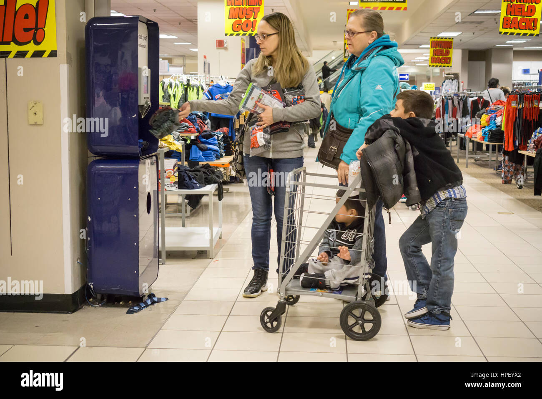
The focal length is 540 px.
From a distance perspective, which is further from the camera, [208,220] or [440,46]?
[440,46]

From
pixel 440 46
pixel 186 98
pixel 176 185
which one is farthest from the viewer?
pixel 440 46

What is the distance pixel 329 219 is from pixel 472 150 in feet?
40.8

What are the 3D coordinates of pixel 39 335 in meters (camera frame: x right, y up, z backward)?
(-1.27, -0.75, -2.93)

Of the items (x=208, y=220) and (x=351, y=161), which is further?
(x=208, y=220)

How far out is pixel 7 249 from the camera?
328 cm

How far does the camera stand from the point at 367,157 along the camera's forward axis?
269 centimetres

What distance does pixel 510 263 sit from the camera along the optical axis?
4.47 m

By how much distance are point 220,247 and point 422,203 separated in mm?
2481

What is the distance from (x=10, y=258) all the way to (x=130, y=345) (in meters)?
1.05

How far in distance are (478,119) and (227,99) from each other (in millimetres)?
9962

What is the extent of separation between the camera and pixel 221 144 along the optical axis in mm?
7805

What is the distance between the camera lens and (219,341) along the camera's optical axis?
2.88 m

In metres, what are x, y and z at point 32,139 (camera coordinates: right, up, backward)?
(-1.42, 0.36, -3.19)

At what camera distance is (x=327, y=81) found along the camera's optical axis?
19.1m

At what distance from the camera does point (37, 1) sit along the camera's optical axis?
121 inches

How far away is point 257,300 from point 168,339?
82cm

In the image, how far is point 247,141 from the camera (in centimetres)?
350

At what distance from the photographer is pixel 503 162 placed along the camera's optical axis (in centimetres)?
913

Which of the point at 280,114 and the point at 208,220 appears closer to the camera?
the point at 280,114

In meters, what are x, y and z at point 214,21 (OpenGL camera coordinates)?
(-1.26, 3.99, -11.99)
